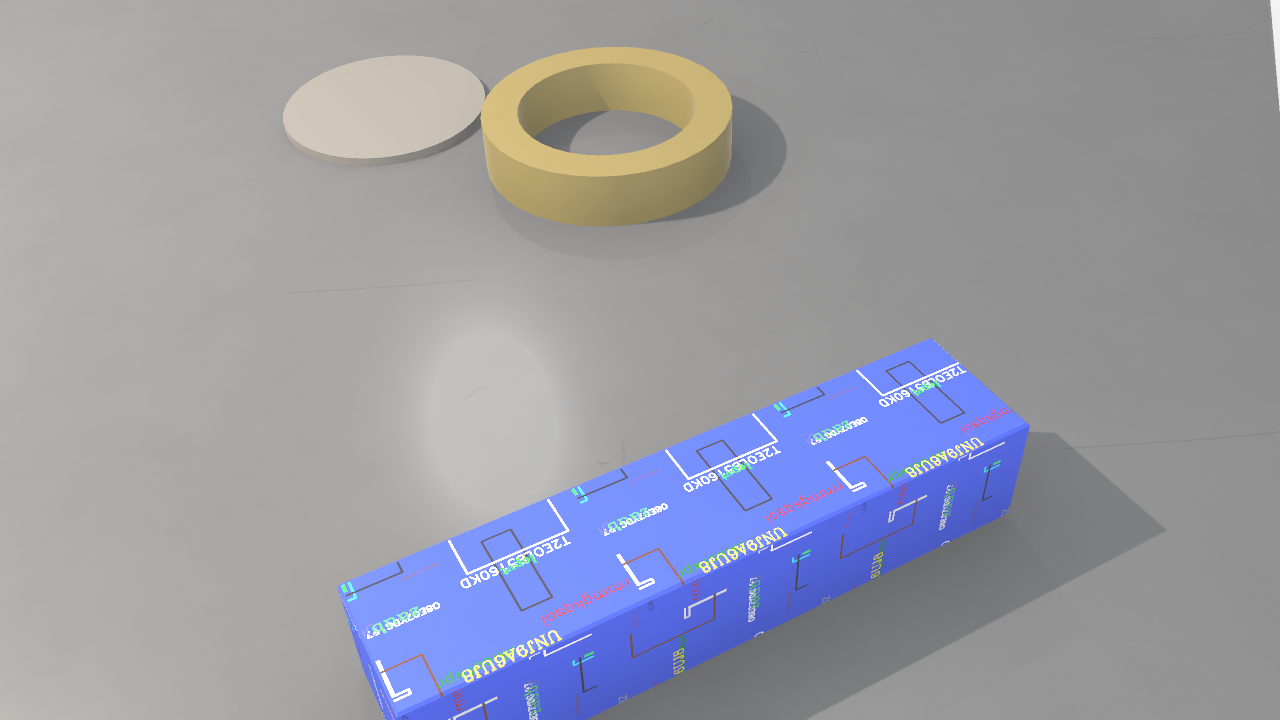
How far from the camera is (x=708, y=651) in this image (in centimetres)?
34.3

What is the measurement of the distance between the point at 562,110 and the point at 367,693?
30.5cm

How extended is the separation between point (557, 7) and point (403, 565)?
405mm

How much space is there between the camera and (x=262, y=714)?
338mm

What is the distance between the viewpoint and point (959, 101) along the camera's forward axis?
567mm

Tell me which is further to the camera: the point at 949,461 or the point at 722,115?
the point at 722,115

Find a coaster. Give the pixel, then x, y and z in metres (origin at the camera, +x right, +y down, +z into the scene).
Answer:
(384, 110), at (-0.118, -0.115, 0.570)

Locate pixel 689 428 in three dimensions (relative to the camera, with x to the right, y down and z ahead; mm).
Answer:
(17, 23, 415)

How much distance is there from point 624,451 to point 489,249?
12.6 cm

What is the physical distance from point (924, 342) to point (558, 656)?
154 millimetres

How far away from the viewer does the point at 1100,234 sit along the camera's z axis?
19.22 inches

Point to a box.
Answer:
[688,547]

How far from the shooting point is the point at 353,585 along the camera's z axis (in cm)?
32.0

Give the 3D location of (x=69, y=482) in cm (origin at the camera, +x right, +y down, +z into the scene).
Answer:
(-18.7, 4.0, 40.6)

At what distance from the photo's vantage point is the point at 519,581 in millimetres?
320

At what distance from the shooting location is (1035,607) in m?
0.356

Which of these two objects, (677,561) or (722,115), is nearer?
(677,561)

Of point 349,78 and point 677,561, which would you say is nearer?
point 677,561

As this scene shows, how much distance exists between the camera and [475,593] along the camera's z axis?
0.317 m
